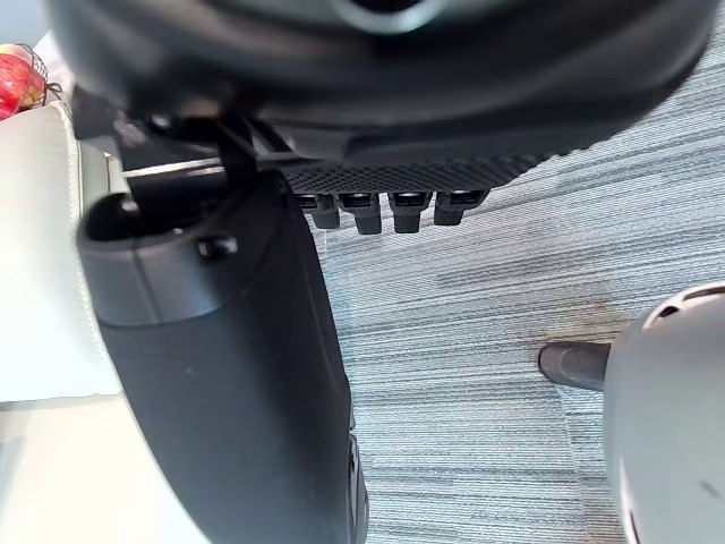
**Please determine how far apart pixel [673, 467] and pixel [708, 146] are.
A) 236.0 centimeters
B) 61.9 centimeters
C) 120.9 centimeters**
B)

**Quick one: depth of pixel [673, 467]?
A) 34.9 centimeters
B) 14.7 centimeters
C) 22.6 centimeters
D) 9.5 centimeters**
B)

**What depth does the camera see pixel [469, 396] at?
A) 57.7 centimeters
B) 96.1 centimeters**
A)

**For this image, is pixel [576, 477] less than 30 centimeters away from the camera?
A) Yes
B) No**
B)

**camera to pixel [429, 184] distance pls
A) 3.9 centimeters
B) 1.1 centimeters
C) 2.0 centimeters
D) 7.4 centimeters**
D)

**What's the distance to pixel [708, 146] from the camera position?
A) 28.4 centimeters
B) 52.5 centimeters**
B)

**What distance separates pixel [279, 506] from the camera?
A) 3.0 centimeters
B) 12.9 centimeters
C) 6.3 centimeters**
C)

